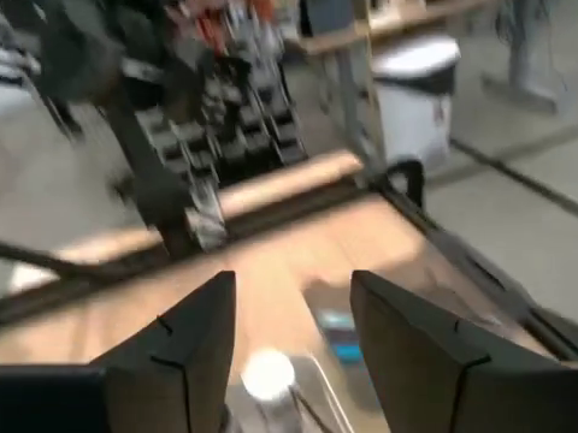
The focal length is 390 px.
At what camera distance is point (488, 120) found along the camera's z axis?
105.74 inches

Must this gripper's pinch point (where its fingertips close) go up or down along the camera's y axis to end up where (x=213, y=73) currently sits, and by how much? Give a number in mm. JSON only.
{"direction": "up", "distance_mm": 123}

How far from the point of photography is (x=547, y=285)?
5.047 feet

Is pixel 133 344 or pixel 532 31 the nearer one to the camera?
pixel 133 344

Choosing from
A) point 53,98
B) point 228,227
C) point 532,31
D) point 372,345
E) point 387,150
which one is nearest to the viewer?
point 372,345

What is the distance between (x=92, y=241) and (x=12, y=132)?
4956 mm

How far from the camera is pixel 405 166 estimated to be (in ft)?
2.315

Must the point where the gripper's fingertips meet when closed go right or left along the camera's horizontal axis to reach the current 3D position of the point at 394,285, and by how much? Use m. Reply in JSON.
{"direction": "right", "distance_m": 0.024}

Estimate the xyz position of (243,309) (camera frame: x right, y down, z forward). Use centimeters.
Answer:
(-6.6, 13.4, 55.6)

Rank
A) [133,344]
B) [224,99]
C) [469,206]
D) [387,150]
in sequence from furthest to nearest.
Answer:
[387,150], [469,206], [224,99], [133,344]

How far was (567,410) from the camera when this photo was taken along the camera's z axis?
0.142 feet

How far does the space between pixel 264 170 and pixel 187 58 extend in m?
2.200

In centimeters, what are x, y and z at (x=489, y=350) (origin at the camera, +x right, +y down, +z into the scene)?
(3.2, 2.1, 6.4)

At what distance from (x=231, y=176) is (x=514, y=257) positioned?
4.993 ft

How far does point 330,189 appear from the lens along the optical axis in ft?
2.420

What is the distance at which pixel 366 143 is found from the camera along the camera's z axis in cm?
275.7

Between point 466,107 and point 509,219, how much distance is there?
53.00 inches

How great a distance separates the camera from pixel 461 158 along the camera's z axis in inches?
94.07

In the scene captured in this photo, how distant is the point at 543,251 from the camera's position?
1.673m

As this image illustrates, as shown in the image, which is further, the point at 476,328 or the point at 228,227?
the point at 228,227

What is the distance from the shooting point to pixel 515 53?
2.782m

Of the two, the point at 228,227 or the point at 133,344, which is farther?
the point at 228,227

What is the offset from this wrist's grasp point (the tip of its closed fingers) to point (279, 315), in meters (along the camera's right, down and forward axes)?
(-0.014, 0.118, 0.426)

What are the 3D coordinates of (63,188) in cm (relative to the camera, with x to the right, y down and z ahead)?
(-191.9, -24.1, 313.5)

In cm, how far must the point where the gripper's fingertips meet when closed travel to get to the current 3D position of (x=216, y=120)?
22.9

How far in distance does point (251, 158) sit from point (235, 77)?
2086mm

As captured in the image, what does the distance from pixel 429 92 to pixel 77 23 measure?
2.112 m
